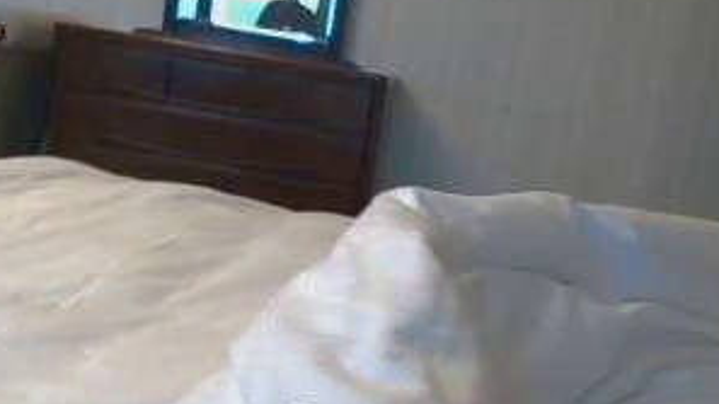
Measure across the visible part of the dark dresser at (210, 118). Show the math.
True size ≈ 114.0 cm
Edge pixels: (53, 94), (376, 145)
Size in the image = sqrt((376 - 53)^2 + (145 - 94)^2) = 327 px
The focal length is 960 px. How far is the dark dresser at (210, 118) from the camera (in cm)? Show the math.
Depth = focal length * true size / size in the image = 960 * 114.0 / 327 = 334.7 cm
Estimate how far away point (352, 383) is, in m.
0.367
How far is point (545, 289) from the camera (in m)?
0.686
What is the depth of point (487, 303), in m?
0.630
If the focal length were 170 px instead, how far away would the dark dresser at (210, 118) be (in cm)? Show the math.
Depth = focal length * true size / size in the image = 170 * 114.0 / 327 = 59.3 cm
